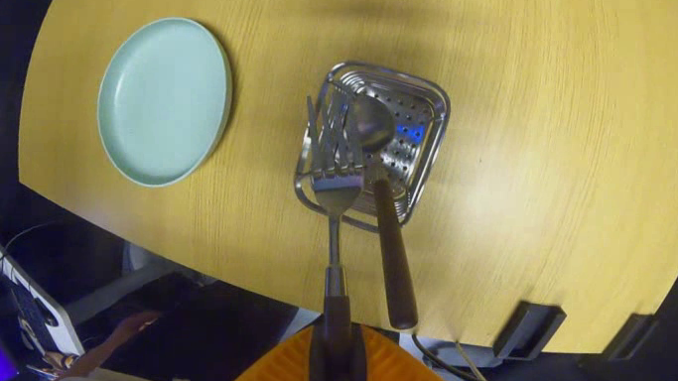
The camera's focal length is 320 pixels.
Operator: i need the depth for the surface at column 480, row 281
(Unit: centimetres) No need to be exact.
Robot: approx. 28 cm
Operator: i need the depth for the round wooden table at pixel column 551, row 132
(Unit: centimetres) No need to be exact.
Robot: approx. 24 cm
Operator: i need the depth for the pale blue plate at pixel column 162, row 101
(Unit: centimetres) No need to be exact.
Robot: approx. 32 cm
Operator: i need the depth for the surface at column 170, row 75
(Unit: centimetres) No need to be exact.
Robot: approx. 31 cm
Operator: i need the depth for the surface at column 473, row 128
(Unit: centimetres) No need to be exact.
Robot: approx. 26 cm
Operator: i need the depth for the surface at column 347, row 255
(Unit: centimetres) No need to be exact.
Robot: approx. 31 cm
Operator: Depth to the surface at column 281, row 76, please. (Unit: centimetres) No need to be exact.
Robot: approx. 29 cm
